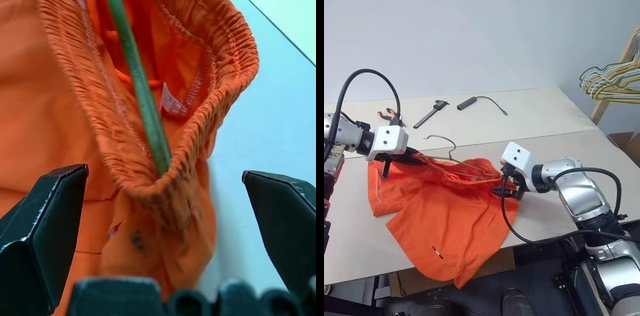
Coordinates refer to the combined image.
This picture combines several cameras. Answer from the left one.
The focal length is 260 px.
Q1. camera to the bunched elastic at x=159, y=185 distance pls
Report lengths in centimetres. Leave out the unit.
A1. 7.5

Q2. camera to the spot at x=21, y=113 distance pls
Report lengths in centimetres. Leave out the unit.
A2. 15.9

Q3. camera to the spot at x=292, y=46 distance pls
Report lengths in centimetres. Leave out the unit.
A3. 28.3

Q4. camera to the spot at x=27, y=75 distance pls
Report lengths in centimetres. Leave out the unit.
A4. 16.7

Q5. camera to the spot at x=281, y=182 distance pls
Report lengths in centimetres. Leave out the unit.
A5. 8.2

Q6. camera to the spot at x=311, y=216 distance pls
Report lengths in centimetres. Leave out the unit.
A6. 6.7

